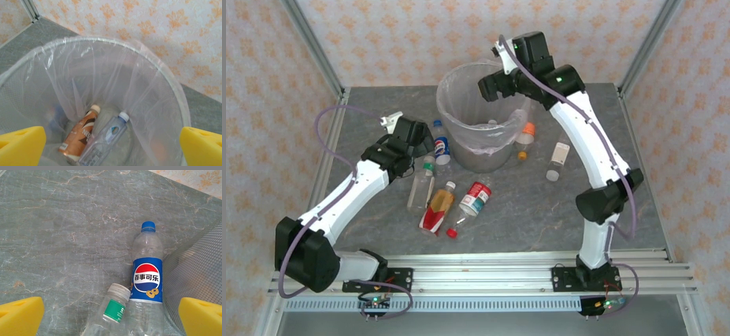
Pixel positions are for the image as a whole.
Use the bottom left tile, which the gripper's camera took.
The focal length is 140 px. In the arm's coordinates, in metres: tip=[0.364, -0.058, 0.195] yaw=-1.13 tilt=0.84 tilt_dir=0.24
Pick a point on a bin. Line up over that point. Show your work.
Bin: at (198, 270)
Where the gripper would land: (92, 304)
Error right in the image ≈ 0.142 m
Error up in the image ≈ 0.045 m
Image right, in the arm's axes = (cos(yaw), sin(yaw)) = (cos(-1.13), sin(-1.13)) = (0.427, -0.904)
Image up, in the arm's axes = (-sin(yaw), cos(yaw)) = (0.904, 0.427)
Move = error right * image right + error up * image up = 0.142 * (0.427, -0.904) + 0.045 * (0.904, 0.427) = (0.101, -0.109) m
New position = tip + move = (0.364, -0.058) + (0.101, -0.109) = (0.465, -0.167) m
Length of the move = sqrt(0.101^2 + (-0.109)^2) = 0.149 m
Lined up already (within 0.02 m)? 0.149 >= 0.02, so no
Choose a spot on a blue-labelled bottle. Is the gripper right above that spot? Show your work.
Blue-labelled bottle: at (147, 280)
Where the gripper would land: (92, 304)
Error right in the image ≈ 0.090 m
Error up in the image ≈ 0.038 m
Image right, in the arm's axes = (cos(yaw), sin(yaw)) = (cos(-1.13), sin(-1.13)) = (0.427, -0.904)
Image up, in the arm's axes = (-sin(yaw), cos(yaw)) = (0.904, 0.427)
Move = error right * image right + error up * image up = 0.090 * (0.427, -0.904) + 0.038 * (0.904, 0.427) = (0.073, -0.065) m
New position = tip + move = (0.364, -0.058) + (0.073, -0.065) = (0.437, -0.123) m
Length of the move = sqrt(0.073^2 + (-0.065)^2) = 0.098 m
Lined up (within 0.02 m)? 0.098 >= 0.02, so no
